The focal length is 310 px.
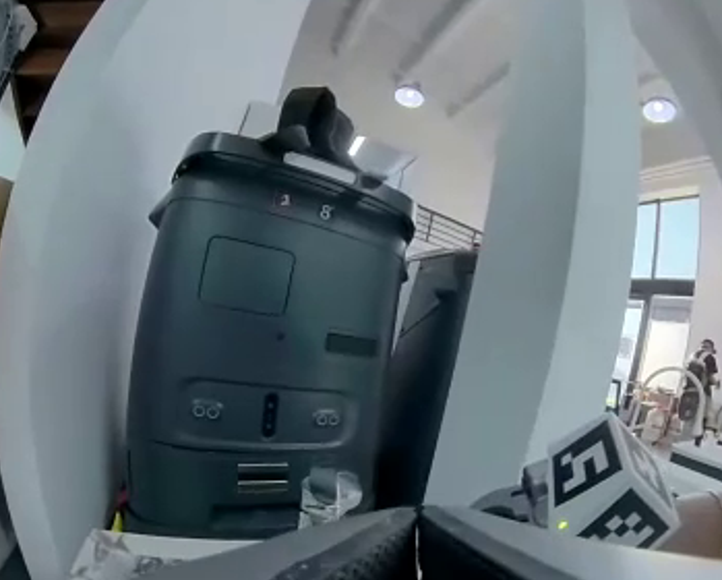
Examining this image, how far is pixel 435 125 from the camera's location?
581.0 centimetres

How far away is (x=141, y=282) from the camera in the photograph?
0.825 meters

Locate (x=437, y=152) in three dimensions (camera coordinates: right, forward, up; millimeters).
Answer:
(1420, 6000, 2754)

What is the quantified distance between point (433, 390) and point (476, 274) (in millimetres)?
441

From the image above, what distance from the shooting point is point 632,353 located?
13.781 feet

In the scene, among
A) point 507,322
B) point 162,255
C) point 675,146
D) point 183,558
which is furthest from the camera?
point 675,146

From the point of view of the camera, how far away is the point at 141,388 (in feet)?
1.718

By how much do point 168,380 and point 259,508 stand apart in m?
0.312

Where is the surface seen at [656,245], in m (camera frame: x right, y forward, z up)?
(5.206, 4.231, 1.109)

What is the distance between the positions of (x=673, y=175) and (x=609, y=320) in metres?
6.339

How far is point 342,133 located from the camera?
0.740 meters

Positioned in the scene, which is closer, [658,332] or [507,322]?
[507,322]

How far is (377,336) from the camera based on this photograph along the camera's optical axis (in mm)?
662

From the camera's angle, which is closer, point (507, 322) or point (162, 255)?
point (507, 322)

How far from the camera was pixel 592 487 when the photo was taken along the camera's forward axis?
0.395 ft

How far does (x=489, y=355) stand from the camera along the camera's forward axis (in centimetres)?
51.7

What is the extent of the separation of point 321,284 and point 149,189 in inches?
23.05

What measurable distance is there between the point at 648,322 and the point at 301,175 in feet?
20.318

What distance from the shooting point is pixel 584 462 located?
141mm

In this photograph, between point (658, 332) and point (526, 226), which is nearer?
point (526, 226)

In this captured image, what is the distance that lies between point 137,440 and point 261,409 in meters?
0.263

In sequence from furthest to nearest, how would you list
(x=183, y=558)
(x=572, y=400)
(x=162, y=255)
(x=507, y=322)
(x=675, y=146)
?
(x=675, y=146), (x=162, y=255), (x=507, y=322), (x=572, y=400), (x=183, y=558)

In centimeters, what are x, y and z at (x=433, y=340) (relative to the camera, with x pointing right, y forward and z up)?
(22.0, 92.7, -15.2)
